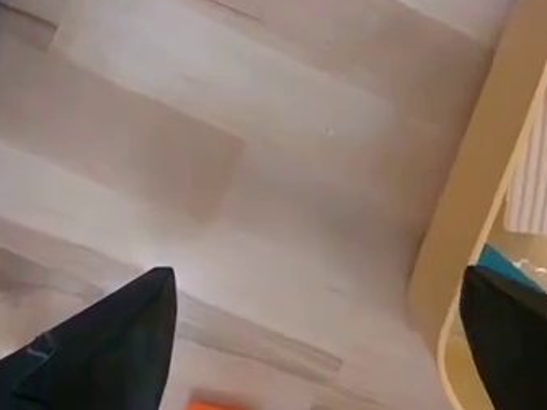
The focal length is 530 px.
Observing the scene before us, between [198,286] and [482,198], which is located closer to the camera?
[482,198]

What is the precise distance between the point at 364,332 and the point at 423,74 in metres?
0.125

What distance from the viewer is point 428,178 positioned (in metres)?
0.250

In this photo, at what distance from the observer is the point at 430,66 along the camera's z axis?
0.809ft

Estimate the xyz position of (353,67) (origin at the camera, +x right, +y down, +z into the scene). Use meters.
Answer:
(0.037, -0.063, 0.245)

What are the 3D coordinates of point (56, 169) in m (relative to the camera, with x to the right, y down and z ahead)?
(-0.097, -0.016, 0.239)

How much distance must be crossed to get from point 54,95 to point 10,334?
11.0cm

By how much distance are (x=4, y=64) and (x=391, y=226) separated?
0.190 meters

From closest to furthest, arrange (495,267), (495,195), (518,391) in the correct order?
(518,391), (495,195), (495,267)

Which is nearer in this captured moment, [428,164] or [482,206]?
[482,206]

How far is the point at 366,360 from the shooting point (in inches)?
9.95

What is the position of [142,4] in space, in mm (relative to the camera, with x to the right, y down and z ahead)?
(-58, -90, 238)

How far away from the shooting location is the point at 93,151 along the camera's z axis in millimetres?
240

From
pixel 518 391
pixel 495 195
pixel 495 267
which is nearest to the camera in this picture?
pixel 518 391

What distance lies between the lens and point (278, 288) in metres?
0.248

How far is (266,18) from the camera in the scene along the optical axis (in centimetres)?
24.1

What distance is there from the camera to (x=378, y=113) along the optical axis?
246mm

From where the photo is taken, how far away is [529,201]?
9.28 inches

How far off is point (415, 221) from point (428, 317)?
0.066m

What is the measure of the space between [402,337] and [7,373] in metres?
0.216

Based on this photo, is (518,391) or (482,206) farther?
(482,206)

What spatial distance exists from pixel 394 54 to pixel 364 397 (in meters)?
0.163

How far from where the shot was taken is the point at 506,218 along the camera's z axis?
0.237 meters
